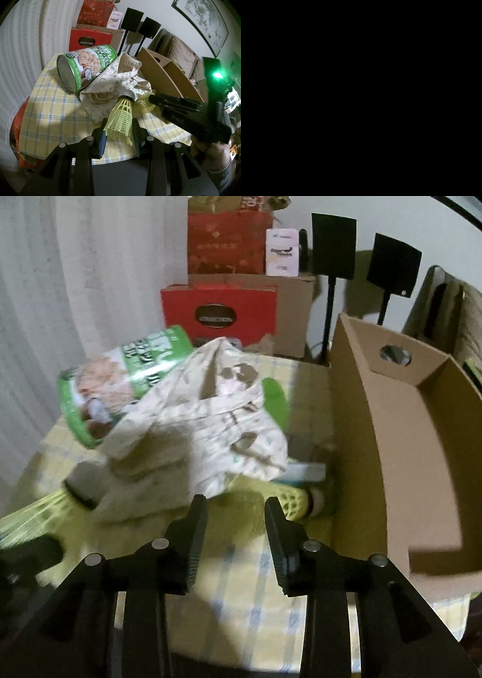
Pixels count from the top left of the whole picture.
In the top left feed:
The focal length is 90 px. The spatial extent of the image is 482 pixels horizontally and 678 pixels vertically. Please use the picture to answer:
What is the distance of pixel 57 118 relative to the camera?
0.536 ft

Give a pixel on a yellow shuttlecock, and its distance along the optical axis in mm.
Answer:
[123, 111], 115 mm

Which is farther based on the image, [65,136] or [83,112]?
[83,112]

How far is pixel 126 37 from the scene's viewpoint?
0.954 meters

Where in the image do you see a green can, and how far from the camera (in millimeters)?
(84, 67), 172 millimeters

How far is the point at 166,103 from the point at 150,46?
3.913 feet

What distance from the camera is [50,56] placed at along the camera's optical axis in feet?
0.898

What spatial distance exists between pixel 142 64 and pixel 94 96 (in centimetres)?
29.4

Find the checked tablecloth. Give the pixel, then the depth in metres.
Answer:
(52, 113), 0.164 metres

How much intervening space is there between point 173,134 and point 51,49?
0.536m

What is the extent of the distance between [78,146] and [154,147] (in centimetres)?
6.4

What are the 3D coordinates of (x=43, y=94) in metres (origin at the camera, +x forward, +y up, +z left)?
(0.181, 0.008, 0.195)

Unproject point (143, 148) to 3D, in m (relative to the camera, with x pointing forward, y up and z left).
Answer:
(0.070, -0.044, -0.021)

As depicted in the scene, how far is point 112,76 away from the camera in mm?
212

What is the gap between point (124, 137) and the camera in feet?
0.305

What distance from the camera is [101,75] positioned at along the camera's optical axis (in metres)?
0.206

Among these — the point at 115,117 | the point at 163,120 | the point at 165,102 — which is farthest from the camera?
the point at 163,120

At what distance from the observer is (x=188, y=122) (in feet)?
0.291

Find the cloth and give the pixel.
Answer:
[117,81]

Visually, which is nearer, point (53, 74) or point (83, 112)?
point (83, 112)

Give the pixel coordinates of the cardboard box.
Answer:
(158, 71)

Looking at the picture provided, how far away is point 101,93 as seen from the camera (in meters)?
0.206
